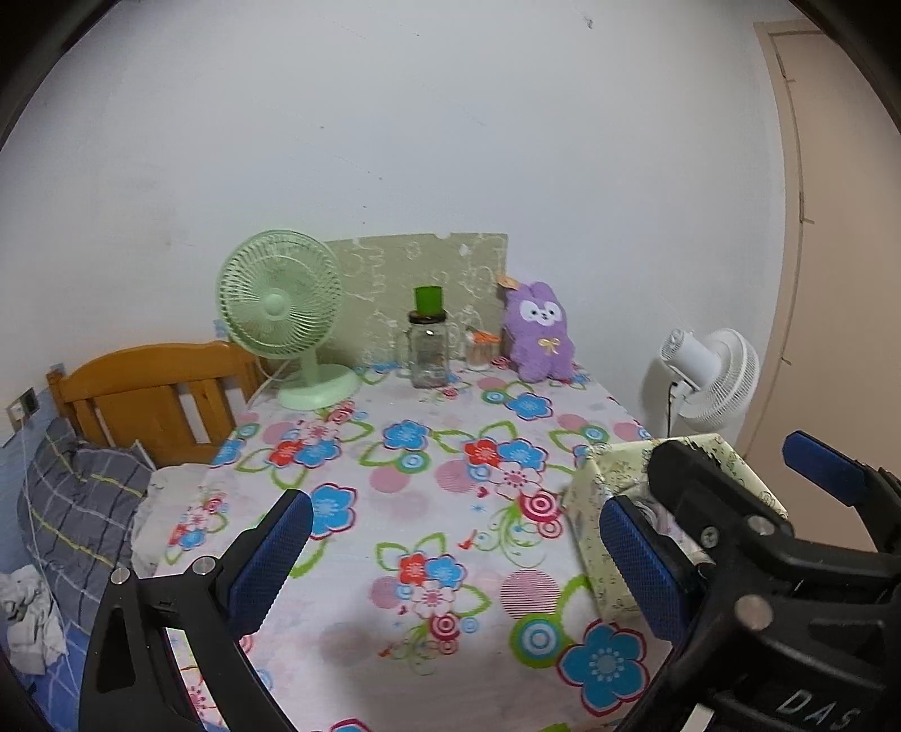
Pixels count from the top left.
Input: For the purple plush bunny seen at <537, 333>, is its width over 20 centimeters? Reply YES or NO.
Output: NO
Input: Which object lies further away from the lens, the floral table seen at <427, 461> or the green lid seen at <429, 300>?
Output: the green lid
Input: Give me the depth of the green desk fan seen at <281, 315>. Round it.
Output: around 47 centimeters
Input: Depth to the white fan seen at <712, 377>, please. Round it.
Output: around 69 centimeters
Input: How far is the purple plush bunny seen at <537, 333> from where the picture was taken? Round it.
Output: around 66 centimeters
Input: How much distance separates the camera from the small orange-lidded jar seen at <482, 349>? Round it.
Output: around 70 centimeters
